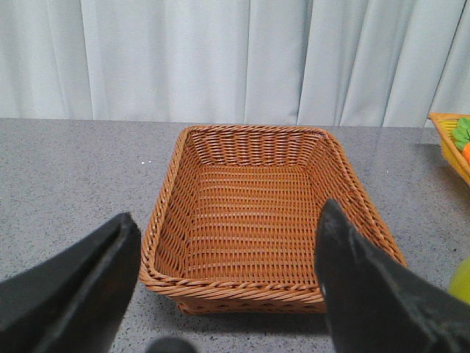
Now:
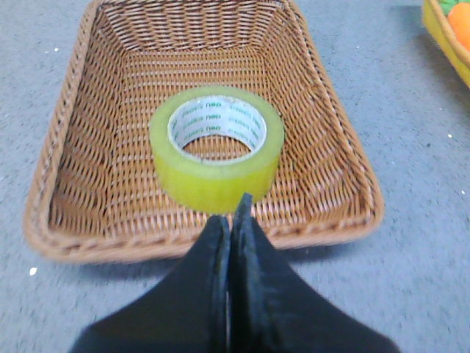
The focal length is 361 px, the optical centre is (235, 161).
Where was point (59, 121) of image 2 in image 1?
[162, 202]
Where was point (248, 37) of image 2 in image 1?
[296, 158]
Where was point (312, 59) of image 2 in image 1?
[348, 172]
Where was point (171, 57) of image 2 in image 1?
[236, 170]
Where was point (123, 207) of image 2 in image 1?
[197, 273]
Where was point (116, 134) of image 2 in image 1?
[193, 221]
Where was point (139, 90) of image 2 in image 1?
[211, 191]
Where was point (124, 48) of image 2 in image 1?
[201, 162]
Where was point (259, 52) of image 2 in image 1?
[305, 170]
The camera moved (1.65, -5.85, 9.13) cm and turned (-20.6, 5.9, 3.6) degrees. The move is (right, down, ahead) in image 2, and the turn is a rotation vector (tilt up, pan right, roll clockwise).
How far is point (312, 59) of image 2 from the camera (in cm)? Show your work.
Match in image 1: (348, 172)
Lens distortion: small
With the camera's turn undone = (348, 172) rotated by (20.6, -5.9, -3.6) degrees = (310, 33)
Parallax in y = 33 − 59 = -26 px
Pixels from centre = 33 − 161 = -128 px
Depth = (focal length × move down − pixels from centre × move ahead) ÷ parallax = (361 × (-5.85) − (-128) × 9.13) ÷ (-26) = (-2111.85 − (-1168.64)) ÷ (-26) = -943.21 ÷ (-26) = 36.3 cm
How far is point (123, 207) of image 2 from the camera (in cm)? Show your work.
Match in image 1: (197, 273)
Lens distortion: small
With the camera's turn undone = (197, 273) rotated by (20.6, -5.9, -3.6) degrees = (164, 144)
Parallax in y = 144 − 207 = -63 px
Pixels from centre = 144 − 161 = -17 px
Depth = (focal length × move down − pixels from centre × move ahead) ÷ parallax = (361 × (-5.85) − (-17) × 9.13) ÷ (-63) = (-2111.85 − (-155.21)) ÷ (-63) = -1956.64 ÷ (-63) = 31.1 cm
